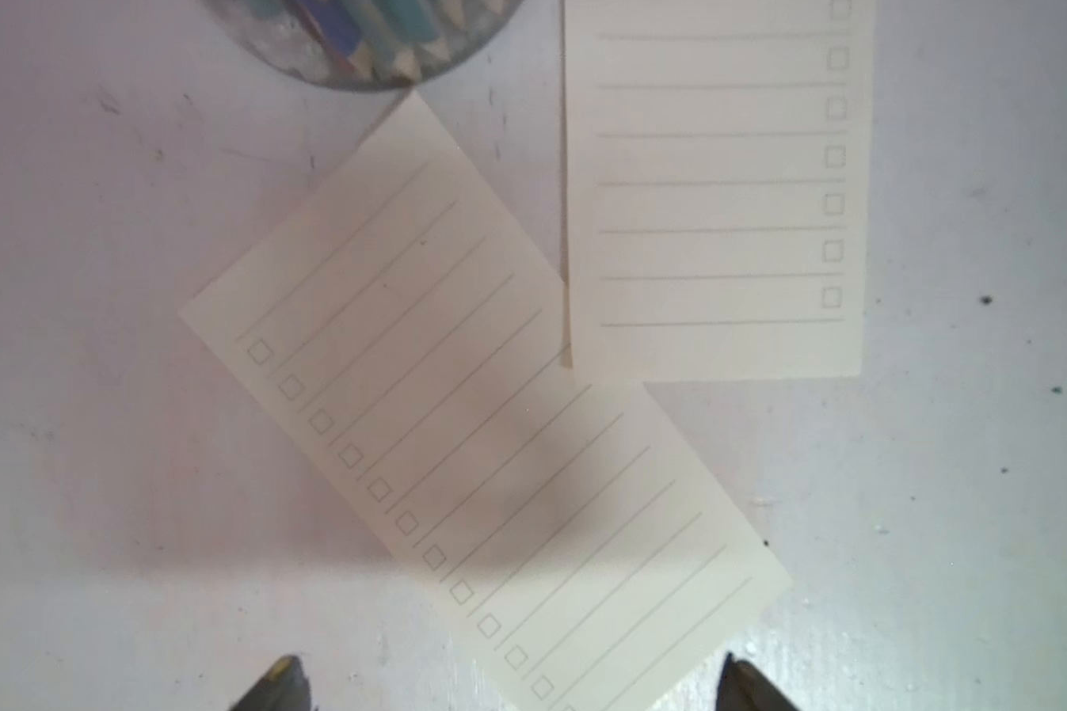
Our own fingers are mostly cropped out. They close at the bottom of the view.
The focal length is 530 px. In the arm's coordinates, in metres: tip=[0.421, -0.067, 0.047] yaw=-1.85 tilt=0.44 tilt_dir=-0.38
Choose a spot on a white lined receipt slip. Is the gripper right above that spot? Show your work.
White lined receipt slip: pixel (585, 557)
Going straight down, the gripper lands at: (501, 605)
Error right in the image ≈ 0.021 m
Error up in the image ≈ 0.010 m
Image right, in the arm's axes = (cos(yaw), sin(yaw)) = (cos(-1.85), sin(-1.85)) = (-0.276, -0.961)
Image up, in the arm's axes = (-sin(yaw), cos(yaw)) = (0.961, -0.276)
Move = error right * image right + error up * image up = 0.021 * (-0.276, -0.961) + 0.010 * (0.961, -0.276) = (0.004, -0.023) m
Goal = tip + move = (0.421, -0.067) + (0.004, -0.023) = (0.425, -0.090) m
Length of the move = sqrt(0.004^2 + (-0.023)^2) = 0.023 m
Lined up (within 0.02 m)? 0.023 >= 0.02, so no
